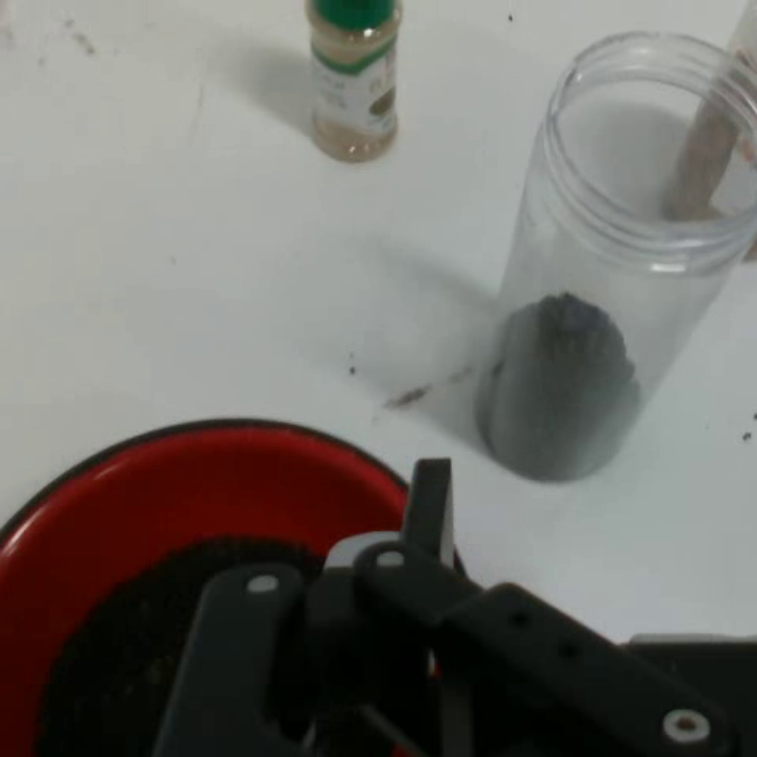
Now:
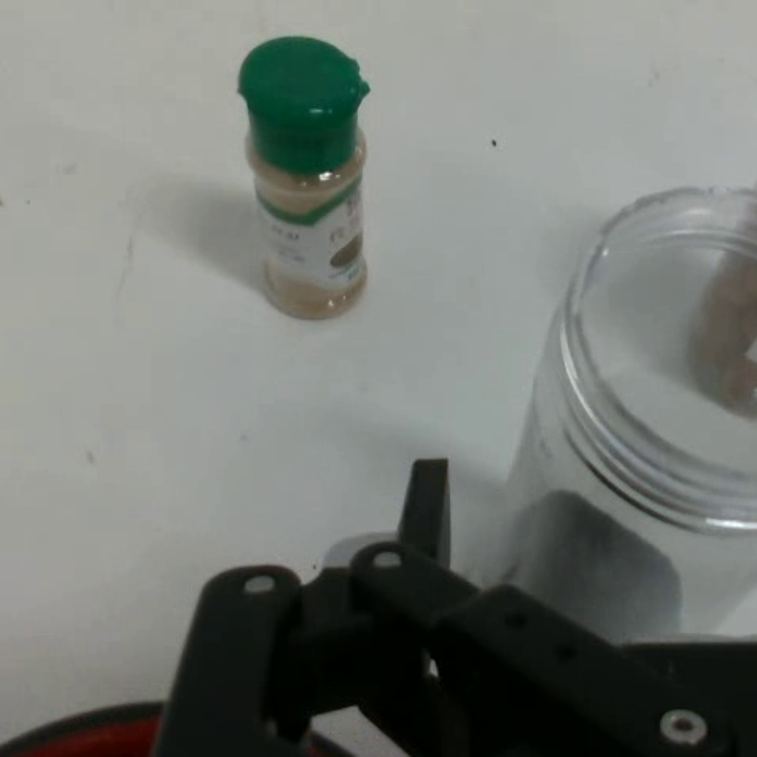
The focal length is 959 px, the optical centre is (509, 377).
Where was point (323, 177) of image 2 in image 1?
[367, 33]
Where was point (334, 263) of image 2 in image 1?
[372, 111]
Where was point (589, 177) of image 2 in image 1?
hidden
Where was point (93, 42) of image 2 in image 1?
out of view
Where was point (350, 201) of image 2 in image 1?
[388, 56]
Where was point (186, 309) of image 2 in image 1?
[248, 147]
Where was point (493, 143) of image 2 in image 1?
[510, 19]
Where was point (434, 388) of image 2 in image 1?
[452, 223]
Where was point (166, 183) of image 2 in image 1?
[229, 41]
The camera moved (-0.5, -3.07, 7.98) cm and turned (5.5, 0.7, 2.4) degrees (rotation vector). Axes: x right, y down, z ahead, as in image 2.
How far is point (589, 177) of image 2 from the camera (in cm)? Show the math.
Match in image 1: hidden, so can't triangulate
Depth by eye ≈ 41.8 cm
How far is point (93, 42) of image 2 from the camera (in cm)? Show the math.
Match in image 1: out of view, so can't triangulate
Depth by eye ≈ 42.5 cm
